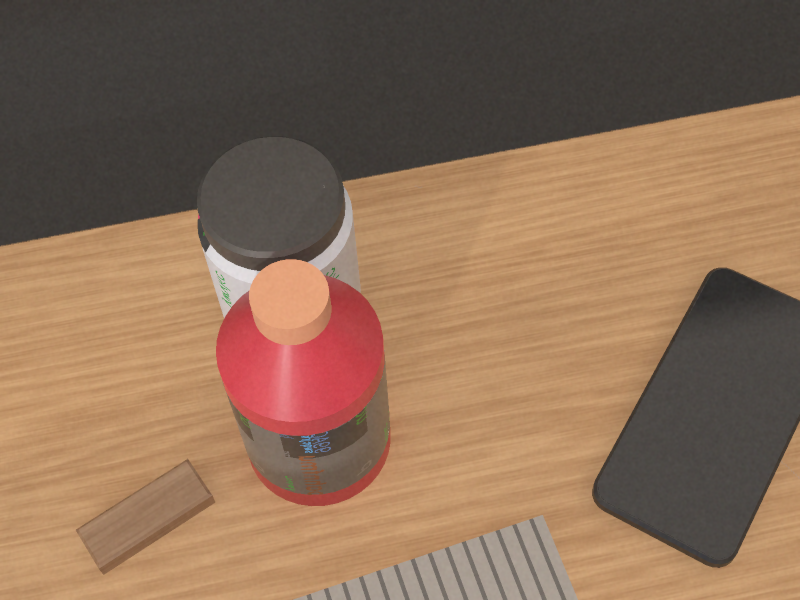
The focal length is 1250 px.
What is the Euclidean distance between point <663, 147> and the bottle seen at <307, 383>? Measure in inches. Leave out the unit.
10.9
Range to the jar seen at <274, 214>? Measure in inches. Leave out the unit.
21.0
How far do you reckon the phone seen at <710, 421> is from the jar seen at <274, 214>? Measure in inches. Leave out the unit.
8.7
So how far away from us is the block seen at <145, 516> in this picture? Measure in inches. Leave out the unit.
21.9
